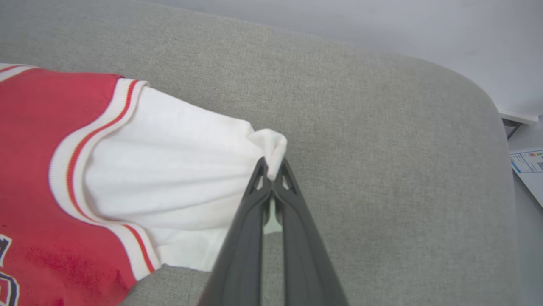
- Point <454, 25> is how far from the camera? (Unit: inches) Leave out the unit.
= 13.7
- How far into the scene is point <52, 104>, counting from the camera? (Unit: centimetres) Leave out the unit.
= 15.9
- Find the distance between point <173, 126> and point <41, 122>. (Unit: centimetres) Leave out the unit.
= 10.8
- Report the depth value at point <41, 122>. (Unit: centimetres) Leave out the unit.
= 15.4
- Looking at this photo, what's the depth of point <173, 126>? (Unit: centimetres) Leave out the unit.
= 15.5
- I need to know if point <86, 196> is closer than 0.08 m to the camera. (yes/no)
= no
